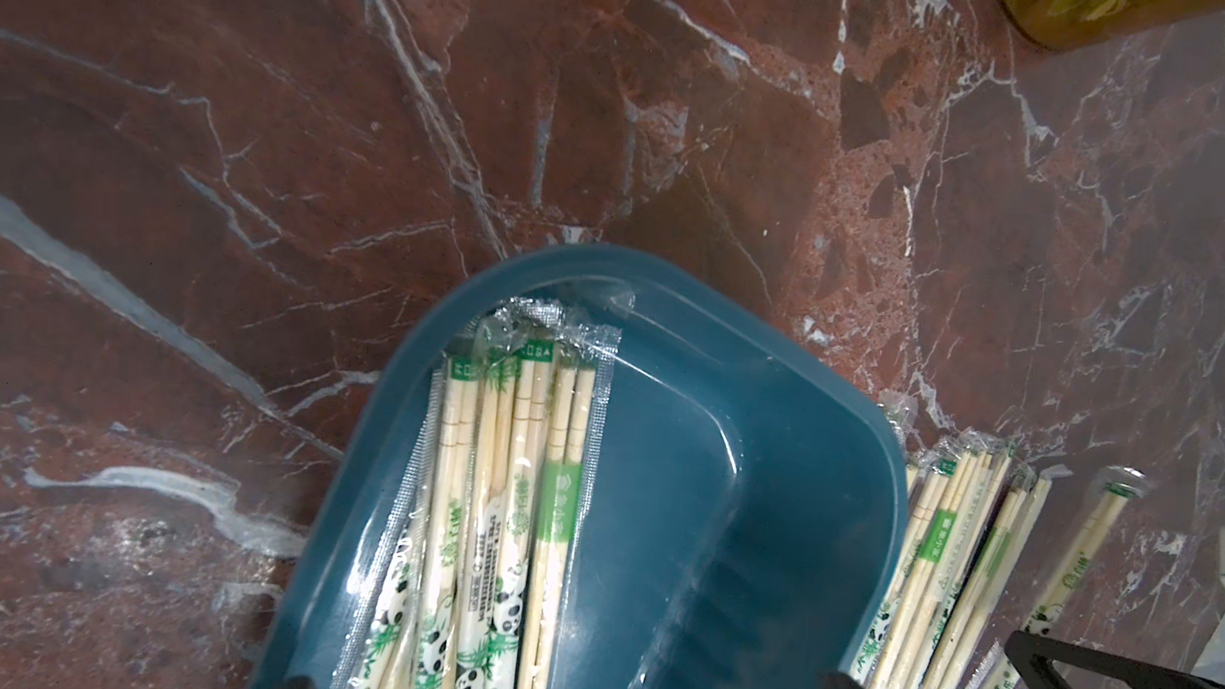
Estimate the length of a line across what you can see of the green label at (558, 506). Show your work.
Real size ≈ 2.6 cm
Edge pixels: (554, 541), (564, 463)
Size in the image = √((564 − 554)² + (541 − 463)²) = 79 px
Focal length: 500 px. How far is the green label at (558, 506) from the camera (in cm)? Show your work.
Distance from the camera = focal length × real size / size in the image = 500 × 2.6 / 79 = 16.5 cm
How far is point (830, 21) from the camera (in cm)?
17.7
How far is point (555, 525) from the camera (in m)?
0.169
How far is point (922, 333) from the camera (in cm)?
23.2
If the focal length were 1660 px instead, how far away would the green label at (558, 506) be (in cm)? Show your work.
Distance from the camera = focal length × real size / size in the image = 1660 × 2.6 / 79 = 54.6 cm
